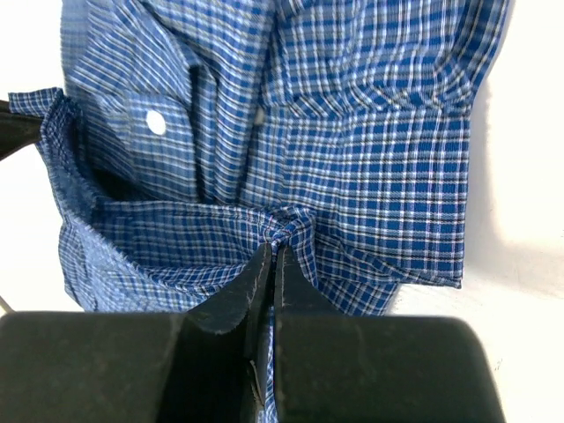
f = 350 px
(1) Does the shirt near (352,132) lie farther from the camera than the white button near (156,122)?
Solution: nope
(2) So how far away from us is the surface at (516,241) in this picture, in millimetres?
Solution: 130 millimetres
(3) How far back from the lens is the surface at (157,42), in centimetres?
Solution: 17.4 centimetres
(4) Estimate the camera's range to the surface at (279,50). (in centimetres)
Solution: 15.1 centimetres
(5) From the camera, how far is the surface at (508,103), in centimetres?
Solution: 12.2 centimetres
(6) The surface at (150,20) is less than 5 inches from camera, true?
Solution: nope
